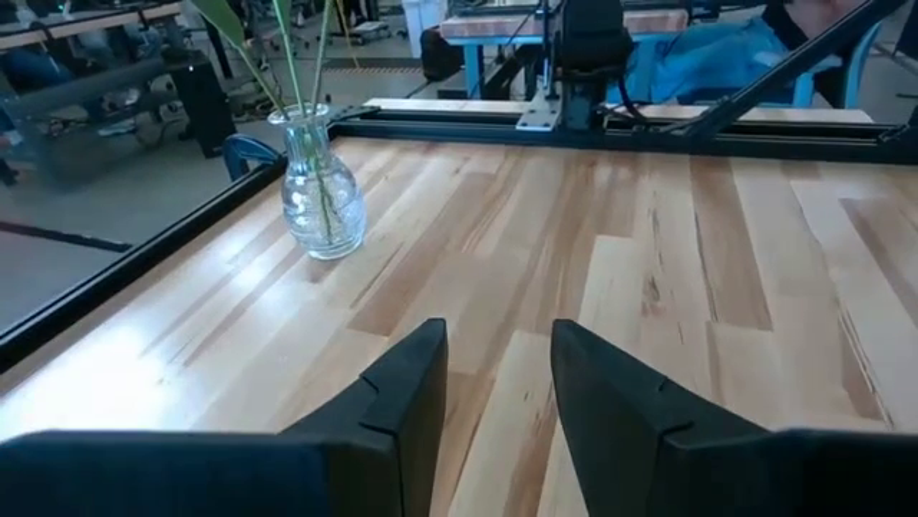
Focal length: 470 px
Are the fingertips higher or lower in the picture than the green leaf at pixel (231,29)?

Lower.

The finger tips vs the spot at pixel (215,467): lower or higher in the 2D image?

Higher.

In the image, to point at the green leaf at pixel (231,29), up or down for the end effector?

Up.

